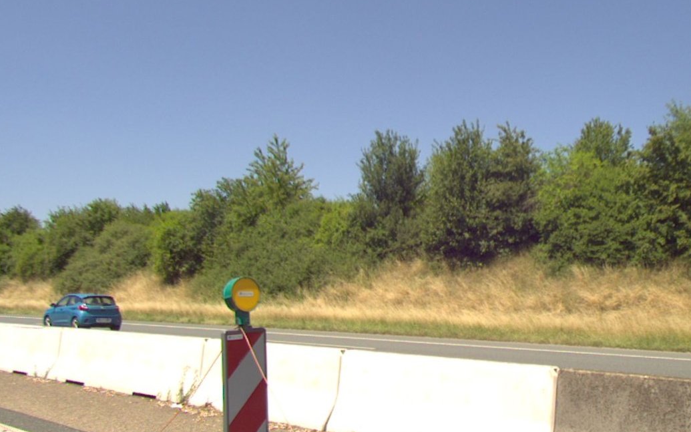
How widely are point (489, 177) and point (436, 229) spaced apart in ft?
13.3

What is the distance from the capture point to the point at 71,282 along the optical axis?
61.6m

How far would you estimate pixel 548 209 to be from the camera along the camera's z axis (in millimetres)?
32109

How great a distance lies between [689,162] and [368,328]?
611 inches

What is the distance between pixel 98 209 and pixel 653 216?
178ft

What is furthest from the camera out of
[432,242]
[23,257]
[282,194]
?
[23,257]

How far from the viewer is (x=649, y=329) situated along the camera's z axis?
21655 mm

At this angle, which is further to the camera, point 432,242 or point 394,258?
point 394,258

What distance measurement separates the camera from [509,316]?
28613mm

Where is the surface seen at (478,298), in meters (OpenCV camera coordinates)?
(6.37, 3.80, 31.22)

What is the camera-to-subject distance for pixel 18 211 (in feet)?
274

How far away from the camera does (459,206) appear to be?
34.4 m

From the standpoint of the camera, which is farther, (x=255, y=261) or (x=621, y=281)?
(x=255, y=261)

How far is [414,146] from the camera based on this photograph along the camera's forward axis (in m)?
41.6

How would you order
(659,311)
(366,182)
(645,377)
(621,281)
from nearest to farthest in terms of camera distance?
(645,377) → (659,311) → (621,281) → (366,182)

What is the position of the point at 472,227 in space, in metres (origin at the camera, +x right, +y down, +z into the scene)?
(6.55, 0.53, 33.92)

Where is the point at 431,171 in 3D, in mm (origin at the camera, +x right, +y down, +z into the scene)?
(5599, -2819, 42813)

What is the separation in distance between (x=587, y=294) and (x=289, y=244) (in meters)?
21.6

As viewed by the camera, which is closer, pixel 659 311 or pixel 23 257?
pixel 659 311

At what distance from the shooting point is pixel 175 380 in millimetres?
8733

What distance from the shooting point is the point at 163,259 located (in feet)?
172

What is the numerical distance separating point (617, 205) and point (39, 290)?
58.0 m

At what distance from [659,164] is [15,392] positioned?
90.5 feet
